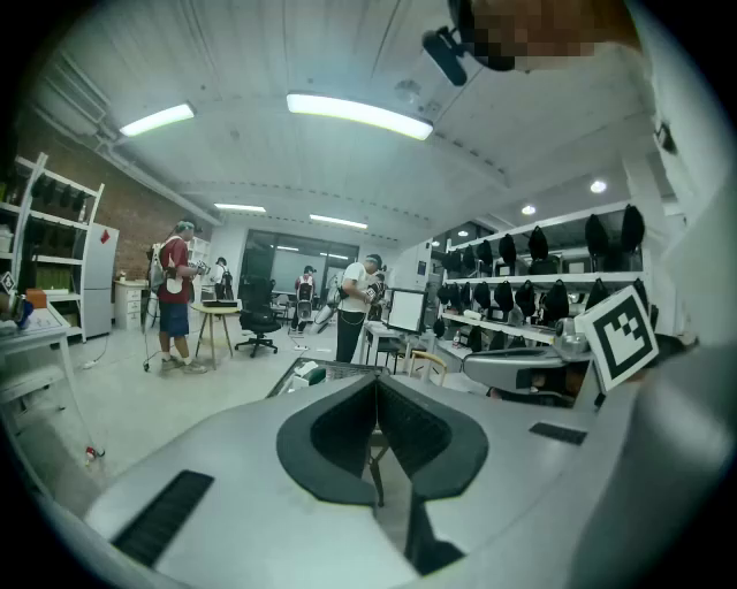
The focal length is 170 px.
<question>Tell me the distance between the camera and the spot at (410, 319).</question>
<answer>Approx. 5.9 feet</answer>
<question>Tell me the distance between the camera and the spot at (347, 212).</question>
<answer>Approx. 12.2 feet</answer>
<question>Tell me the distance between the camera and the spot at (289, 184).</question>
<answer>Approx. 9.1 feet</answer>
